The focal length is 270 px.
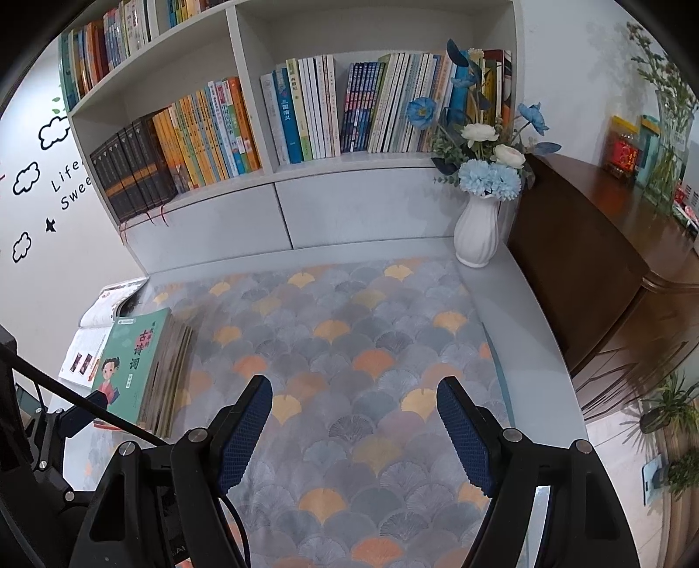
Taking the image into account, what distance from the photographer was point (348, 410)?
0.34 meters

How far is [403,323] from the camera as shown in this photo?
0.42 meters

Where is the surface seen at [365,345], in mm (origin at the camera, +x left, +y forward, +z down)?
(-20, 402, 56)

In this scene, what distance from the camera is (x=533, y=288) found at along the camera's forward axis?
45.5cm

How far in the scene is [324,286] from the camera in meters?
0.50

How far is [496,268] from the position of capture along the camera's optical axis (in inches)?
19.40

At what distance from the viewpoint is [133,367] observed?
1.088 ft

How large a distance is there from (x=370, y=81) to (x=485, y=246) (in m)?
0.39

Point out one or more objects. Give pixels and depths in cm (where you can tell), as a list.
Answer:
- shelf (275, 175): 46.5 cm
- brown cabinet (590, 271)

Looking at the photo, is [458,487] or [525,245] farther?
[525,245]

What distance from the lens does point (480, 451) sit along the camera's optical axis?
0.224 ft

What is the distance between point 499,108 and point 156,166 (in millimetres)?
727

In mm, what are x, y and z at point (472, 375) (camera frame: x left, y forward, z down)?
(-170, 349, 94)

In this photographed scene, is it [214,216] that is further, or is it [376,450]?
[214,216]

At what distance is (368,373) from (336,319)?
113 mm

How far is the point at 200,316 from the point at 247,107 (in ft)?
1.35

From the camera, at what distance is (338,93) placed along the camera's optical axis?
1.297 ft

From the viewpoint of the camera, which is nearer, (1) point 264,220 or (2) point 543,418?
(2) point 543,418
